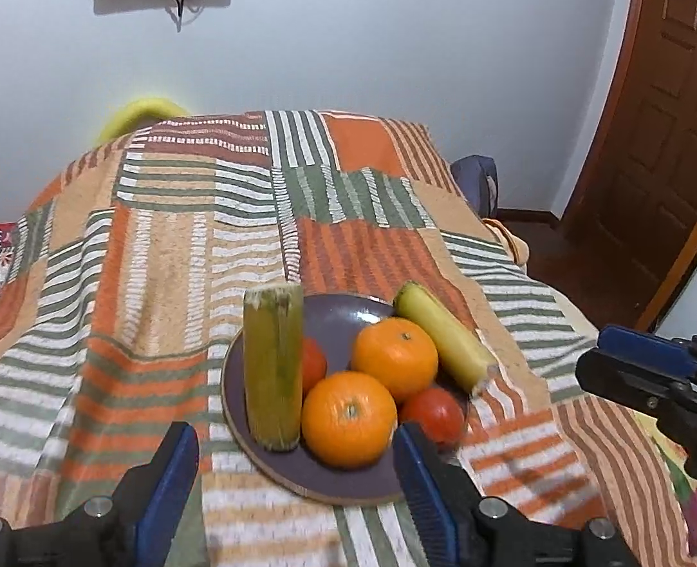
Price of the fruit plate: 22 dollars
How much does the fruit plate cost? 22 dollars
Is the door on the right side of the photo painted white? No, the door is brown.
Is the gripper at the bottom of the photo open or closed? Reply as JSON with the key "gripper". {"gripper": "open"}
Say which is nearer to the lens: the purple plate at pixel x=349, y=485 or pixel x=253, y=256. The purple plate at pixel x=349, y=485.
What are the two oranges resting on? A dark round plate
